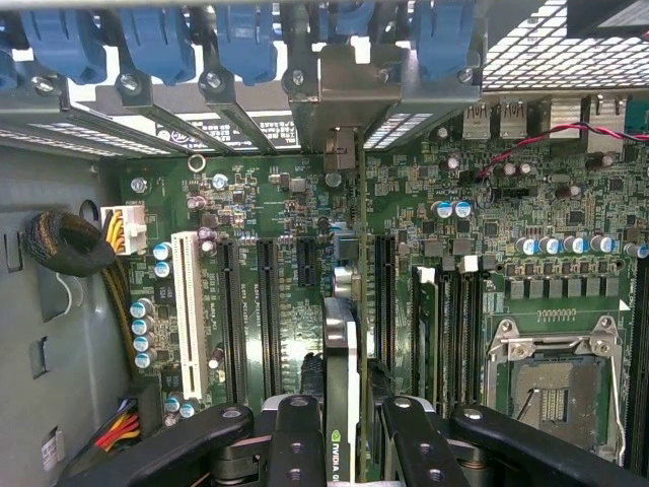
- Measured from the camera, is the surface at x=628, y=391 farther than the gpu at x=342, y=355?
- yes
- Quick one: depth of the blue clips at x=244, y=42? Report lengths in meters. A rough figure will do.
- I'd say 0.08m.
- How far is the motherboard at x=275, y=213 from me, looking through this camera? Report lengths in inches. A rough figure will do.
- 8in, roughly.
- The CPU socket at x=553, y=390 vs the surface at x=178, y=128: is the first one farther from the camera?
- yes
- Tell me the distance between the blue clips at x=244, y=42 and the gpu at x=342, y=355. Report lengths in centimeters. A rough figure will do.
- Looks like 10cm.
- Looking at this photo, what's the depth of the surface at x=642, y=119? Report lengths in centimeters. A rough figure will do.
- That's 20cm.
